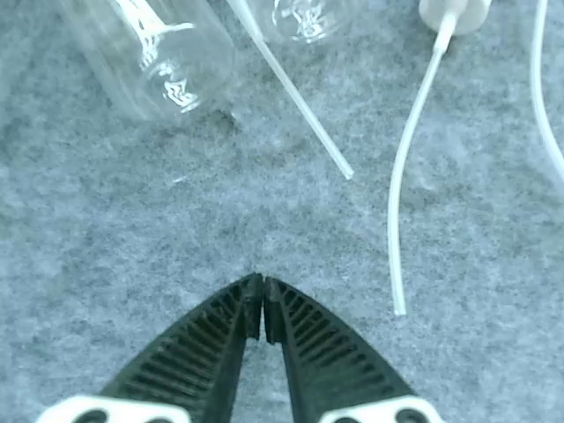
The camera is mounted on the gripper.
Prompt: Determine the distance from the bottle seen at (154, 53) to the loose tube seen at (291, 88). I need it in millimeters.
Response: 52 millimeters

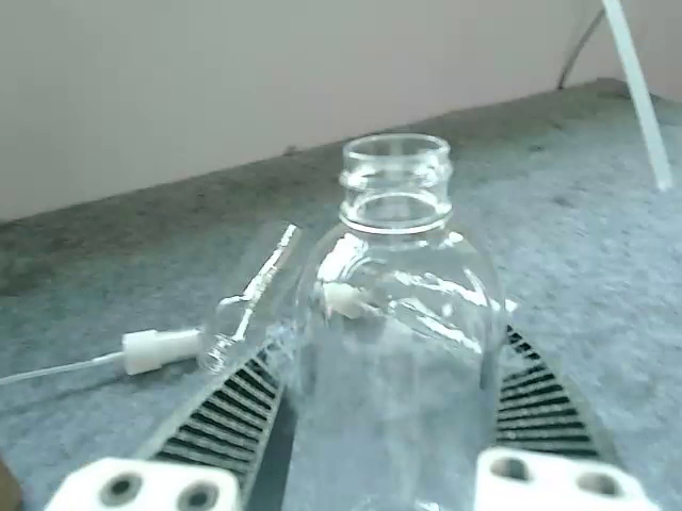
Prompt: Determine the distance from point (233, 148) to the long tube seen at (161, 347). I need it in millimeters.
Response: 254 millimeters

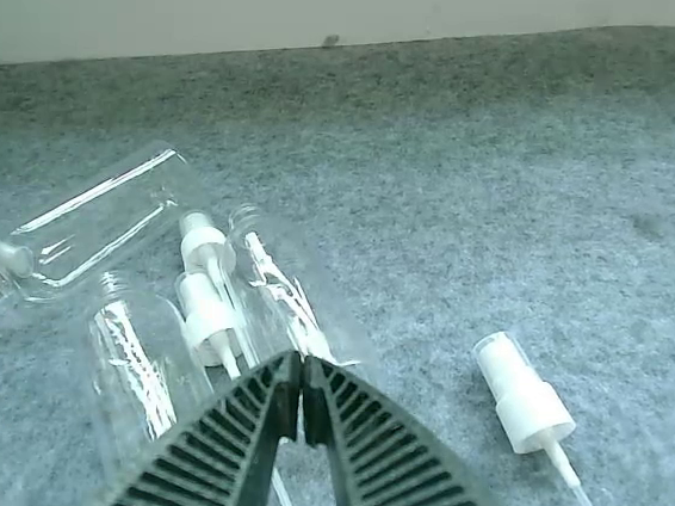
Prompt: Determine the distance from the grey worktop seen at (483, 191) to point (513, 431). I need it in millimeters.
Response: 143 millimeters

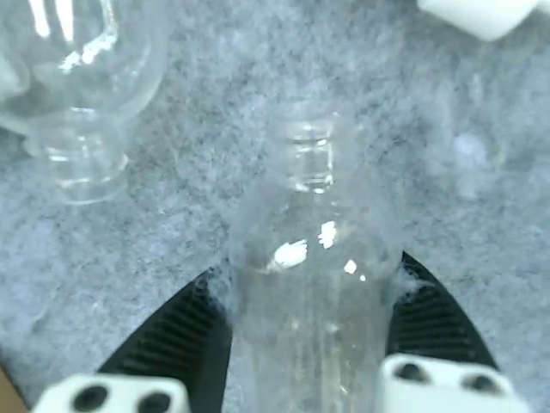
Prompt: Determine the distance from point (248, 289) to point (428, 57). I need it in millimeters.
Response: 79 millimeters

